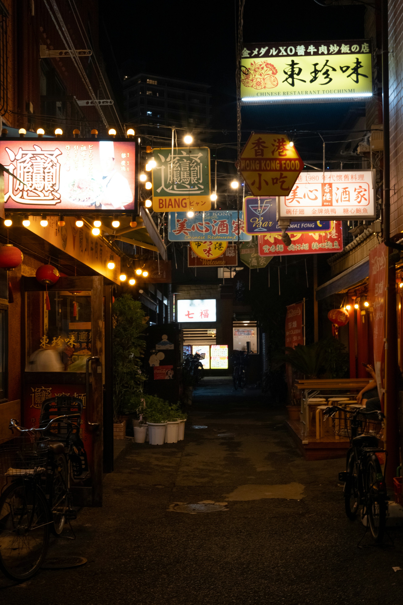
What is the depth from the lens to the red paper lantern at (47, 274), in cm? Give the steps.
Opposite edges: (35, 274), (59, 274)
Real span parallel to the image plane ≈ 33.0 cm
Apparent span = 59 - 35 = 24 px
Focal length ≈ 530 px
Depth = focal length · real span / apparent span = 530 · 33.0 / 24 = 728.8 cm
